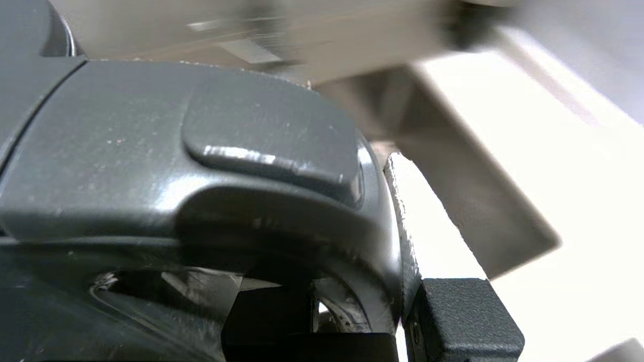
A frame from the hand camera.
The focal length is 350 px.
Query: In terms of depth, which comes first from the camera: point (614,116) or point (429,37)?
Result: point (614,116)
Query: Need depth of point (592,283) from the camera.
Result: approx. 40.3 cm
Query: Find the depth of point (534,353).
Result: approx. 35.9 cm
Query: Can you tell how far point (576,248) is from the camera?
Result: approx. 42.8 cm
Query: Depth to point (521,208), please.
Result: approx. 46.2 cm
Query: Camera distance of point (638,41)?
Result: approx. 42.2 cm
